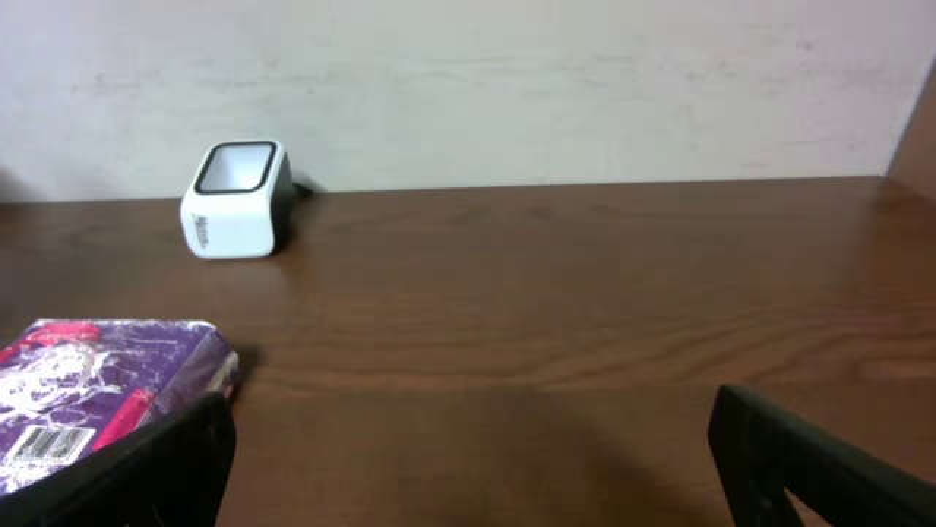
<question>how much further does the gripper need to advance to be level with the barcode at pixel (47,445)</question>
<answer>Approx. 94 millimetres.</answer>
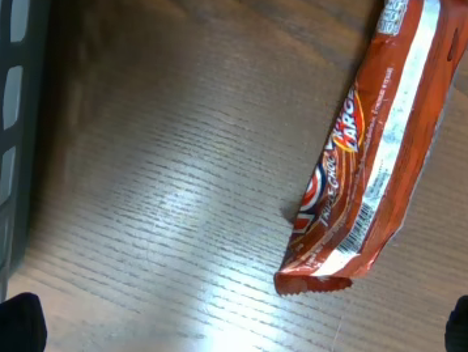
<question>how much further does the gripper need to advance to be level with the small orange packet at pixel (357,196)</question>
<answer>Approx. 108 millimetres.</answer>
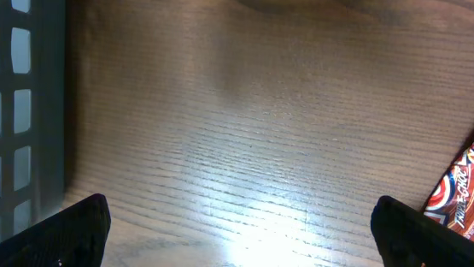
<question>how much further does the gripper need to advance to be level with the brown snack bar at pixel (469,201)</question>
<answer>Approx. 74 millimetres.</answer>
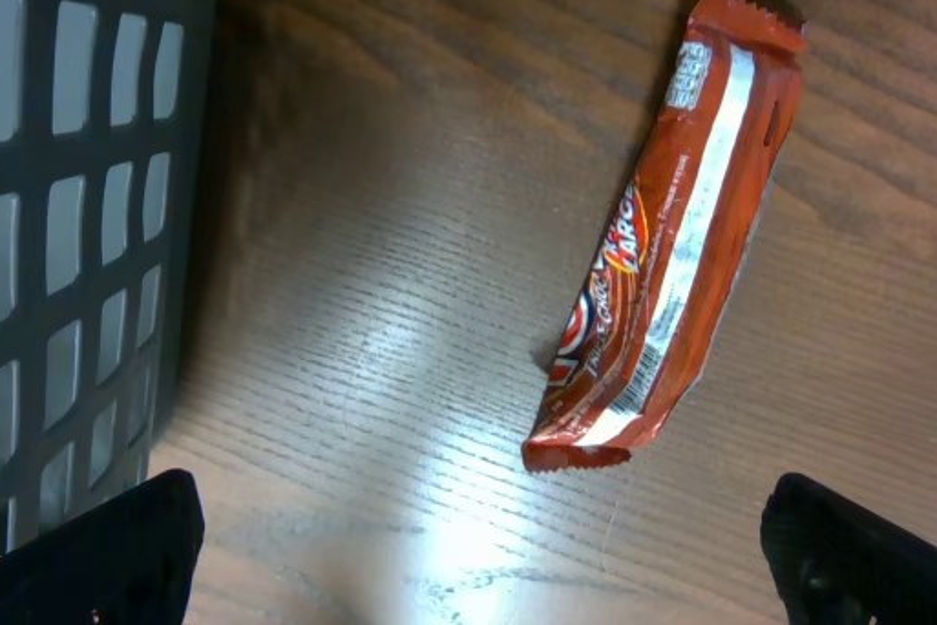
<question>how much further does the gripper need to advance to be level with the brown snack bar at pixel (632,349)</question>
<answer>Approx. 107 millimetres.</answer>
